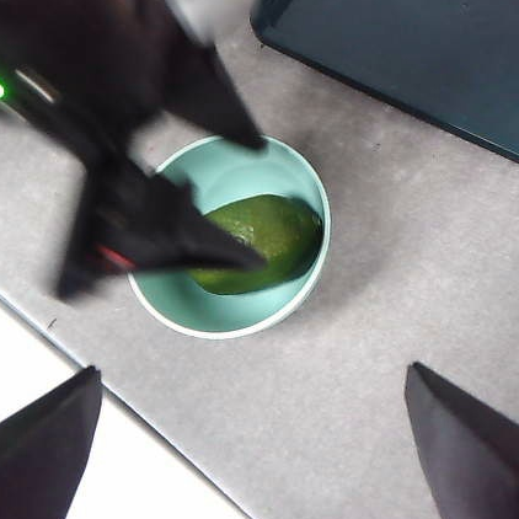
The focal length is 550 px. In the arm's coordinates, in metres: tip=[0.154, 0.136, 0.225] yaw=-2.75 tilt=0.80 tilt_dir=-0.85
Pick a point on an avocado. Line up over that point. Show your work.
Avocado: pixel (277, 233)
Where the gripper would land: (370, 434)
Gap right in the picture ≈ -0.036 m
Gap up in the picture ≈ 0.102 m
Picture right, in the arm's axes = (cos(yaw), sin(yaw)) = (cos(-2.75), sin(-2.75)) = (-0.924, -0.382)
Picture up, in the arm's axes = (-sin(yaw), cos(yaw)) = (0.382, -0.924)
Move = gap right × picture right + gap up × picture up = -0.036 × (-0.924, -0.382) + 0.102 × (0.382, -0.924) = (0.072, -0.080) m
Target = tip + move = (0.154, 0.136) + (0.072, -0.080) = (0.226, 0.056) m
Length of the move = √(0.072² + (-0.080)²) = 0.108 m
Lined up to begin with (within 0.02 m)? 0.108 ≥ 0.02, so no
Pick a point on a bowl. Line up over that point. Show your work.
Bowl: pixel (220, 320)
Where the gripper would land: (370, 434)
Gap right in the picture ≈ -0.076 m
Gap up in the picture ≈ 0.062 m
Picture right, in the arm's axes = (cos(yaw), sin(yaw)) = (cos(-2.75), sin(-2.75)) = (-0.924, -0.382)
Picture up, in the arm's axes = (-sin(yaw), cos(yaw)) = (0.382, -0.924)
Move = gap right × picture right + gap up × picture up = -0.076 × (-0.924, -0.382) + 0.062 × (0.382, -0.924) = (0.094, -0.028) m
Target = tip + move = (0.154, 0.136) + (0.094, -0.028) = (0.248, 0.108) m
Length of the move = √(0.094² + (-0.028)²) = 0.098 m
Lined up to begin with (within 0.02 m)? 0.098 ≥ 0.02, so no
